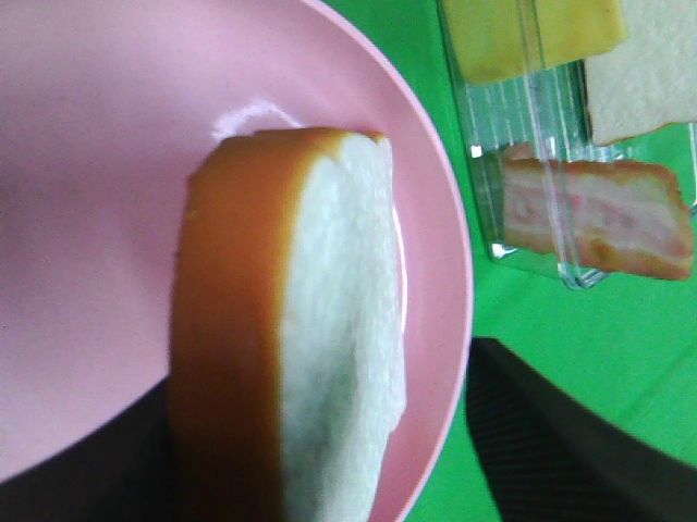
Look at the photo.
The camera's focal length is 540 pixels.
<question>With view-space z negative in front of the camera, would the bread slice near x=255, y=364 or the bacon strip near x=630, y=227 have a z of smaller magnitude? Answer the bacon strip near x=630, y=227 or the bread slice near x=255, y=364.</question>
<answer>the bread slice</answer>
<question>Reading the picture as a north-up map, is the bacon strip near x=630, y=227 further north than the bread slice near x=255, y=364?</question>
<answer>yes</answer>
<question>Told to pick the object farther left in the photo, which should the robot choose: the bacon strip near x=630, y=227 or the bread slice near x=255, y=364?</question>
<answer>the bread slice</answer>
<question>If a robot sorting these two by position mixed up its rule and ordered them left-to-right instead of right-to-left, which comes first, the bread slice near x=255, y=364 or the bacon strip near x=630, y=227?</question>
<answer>the bread slice</answer>
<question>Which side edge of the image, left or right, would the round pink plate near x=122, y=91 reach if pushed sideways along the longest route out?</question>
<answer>right</answer>
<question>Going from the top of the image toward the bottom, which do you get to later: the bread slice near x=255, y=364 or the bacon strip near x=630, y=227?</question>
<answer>the bread slice</answer>
